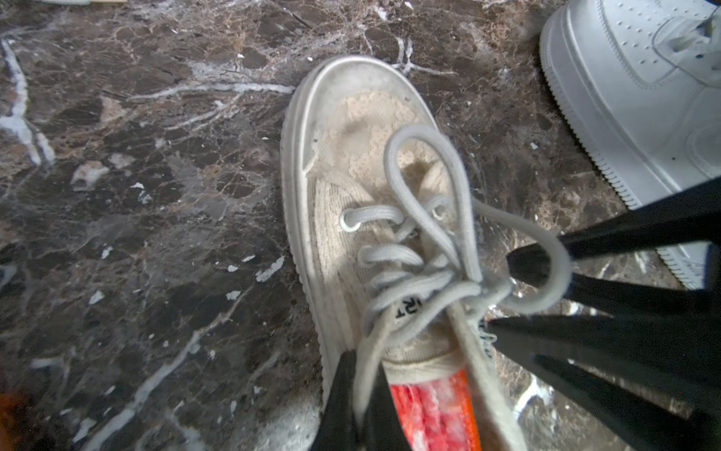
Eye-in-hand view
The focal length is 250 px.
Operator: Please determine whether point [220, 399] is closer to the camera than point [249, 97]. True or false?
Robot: true
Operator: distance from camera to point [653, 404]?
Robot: 8.0 centimeters
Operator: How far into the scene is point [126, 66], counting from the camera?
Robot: 14.6 centimeters
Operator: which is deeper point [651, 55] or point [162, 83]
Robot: point [651, 55]
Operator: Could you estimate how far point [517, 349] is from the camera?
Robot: 9.5 centimeters
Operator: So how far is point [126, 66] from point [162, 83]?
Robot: 2.1 centimeters
